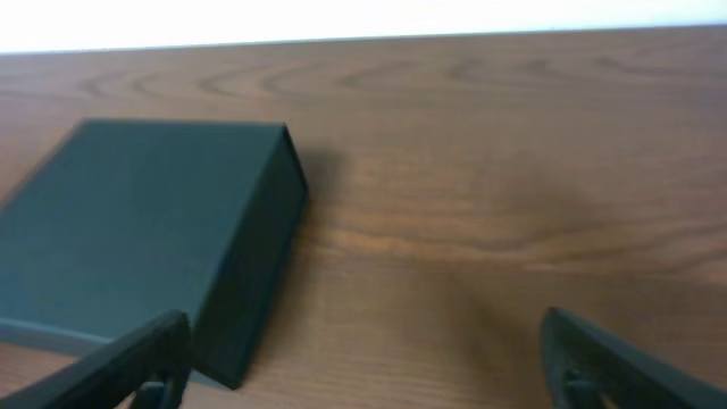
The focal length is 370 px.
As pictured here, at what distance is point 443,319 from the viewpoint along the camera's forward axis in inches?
10.45

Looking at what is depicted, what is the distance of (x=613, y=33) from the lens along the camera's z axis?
1.500 feet

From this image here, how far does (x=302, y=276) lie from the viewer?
0.988 ft

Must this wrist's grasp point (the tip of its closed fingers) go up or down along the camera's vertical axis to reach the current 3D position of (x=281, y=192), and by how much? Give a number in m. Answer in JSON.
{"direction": "up", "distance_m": 0.043}

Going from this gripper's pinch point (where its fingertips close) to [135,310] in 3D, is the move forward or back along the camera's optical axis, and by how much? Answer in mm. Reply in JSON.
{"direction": "forward", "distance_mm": 113}

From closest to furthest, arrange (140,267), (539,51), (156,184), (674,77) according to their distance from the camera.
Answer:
(140,267), (156,184), (674,77), (539,51)

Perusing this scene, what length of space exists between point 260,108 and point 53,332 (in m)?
0.311

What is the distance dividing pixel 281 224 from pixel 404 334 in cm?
12.7

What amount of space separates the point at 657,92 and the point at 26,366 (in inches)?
24.64

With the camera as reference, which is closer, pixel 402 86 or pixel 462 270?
pixel 462 270

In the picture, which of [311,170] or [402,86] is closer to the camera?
[311,170]

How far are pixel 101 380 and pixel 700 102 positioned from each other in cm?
50.7

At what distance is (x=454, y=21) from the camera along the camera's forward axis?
497mm

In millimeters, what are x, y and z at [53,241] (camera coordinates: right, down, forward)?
(-207, 26, 247)

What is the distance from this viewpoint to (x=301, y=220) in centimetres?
33.6

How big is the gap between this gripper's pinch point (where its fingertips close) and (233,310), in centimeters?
16.7

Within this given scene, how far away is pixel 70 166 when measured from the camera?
294mm

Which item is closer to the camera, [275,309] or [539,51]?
[275,309]

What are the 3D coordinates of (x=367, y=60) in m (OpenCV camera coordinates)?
(0.010, -0.187, 0.485)

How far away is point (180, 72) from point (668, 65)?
61.7cm

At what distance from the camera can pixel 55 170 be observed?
29.3 centimetres

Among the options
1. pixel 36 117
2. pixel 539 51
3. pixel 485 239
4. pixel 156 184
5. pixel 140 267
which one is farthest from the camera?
pixel 36 117

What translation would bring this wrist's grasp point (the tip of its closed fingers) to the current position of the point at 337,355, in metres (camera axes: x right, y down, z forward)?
(-0.016, 0.072, 0.164)

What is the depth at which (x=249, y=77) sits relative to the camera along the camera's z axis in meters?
0.497

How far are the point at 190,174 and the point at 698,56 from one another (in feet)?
1.782

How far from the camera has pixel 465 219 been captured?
0.315 meters

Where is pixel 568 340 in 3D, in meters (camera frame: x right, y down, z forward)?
(0.047, 0.031, 0.083)
